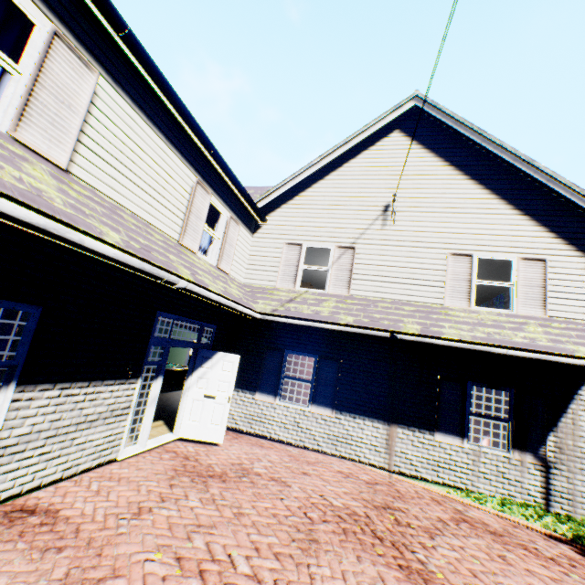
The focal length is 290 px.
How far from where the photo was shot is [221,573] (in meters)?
3.29

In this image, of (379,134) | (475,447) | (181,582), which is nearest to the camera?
(181,582)

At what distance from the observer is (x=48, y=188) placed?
3316mm

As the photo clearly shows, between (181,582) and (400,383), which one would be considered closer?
(181,582)

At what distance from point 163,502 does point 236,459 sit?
241 centimetres

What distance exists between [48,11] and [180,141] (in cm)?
268

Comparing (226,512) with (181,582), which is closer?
(181,582)

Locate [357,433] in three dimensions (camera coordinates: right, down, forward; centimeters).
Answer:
(179, 386, 800)

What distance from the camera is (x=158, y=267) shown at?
4426 mm

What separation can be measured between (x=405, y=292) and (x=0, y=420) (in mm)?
8657

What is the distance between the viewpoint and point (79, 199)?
382 cm

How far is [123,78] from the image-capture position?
4.90 meters

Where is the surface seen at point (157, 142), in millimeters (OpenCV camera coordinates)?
(-2647, -2952, 5742)

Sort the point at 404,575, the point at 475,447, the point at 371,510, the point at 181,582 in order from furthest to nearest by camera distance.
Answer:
the point at 475,447
the point at 371,510
the point at 404,575
the point at 181,582

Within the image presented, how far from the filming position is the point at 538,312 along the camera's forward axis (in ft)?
24.8

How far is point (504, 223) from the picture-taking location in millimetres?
8297

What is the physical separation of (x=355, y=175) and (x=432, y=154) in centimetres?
246

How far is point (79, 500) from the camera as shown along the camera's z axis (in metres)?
4.27

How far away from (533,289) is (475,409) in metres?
5.38

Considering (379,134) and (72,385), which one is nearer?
(72,385)

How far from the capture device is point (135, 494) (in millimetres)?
4625

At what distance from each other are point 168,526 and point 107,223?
13.8 feet

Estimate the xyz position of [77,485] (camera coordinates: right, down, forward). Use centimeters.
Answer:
(-342, 307, 464)
